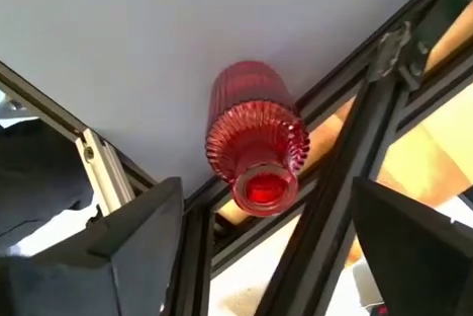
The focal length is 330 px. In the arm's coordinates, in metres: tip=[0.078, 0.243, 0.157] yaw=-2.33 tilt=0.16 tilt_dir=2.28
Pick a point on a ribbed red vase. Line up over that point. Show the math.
Ribbed red vase: at (255, 144)
Where the gripper would land: (260, 93)
Error right in the picture: about -0.003 m
Error up in the picture: about -0.018 m
Picture right, in the arm's axes = (cos(yaw), sin(yaw)) = (cos(-2.33), sin(-2.33)) = (-0.688, -0.725)
Picture up, in the arm's axes = (-sin(yaw), cos(yaw)) = (0.725, -0.688)
Move = error right * picture right + error up * picture up = -0.003 * (-0.688, -0.725) + (-0.018) * (0.725, -0.688) = (-0.011, 0.015) m
New position = tip + move = (0.078, 0.243) + (-0.011, 0.015) = (0.067, 0.258) m
Distance to move = sqrt((-0.011)^2 + 0.015^2) = 0.019 m
Already lined up (within 0.02 m)? 0.019 < 0.02, so yes
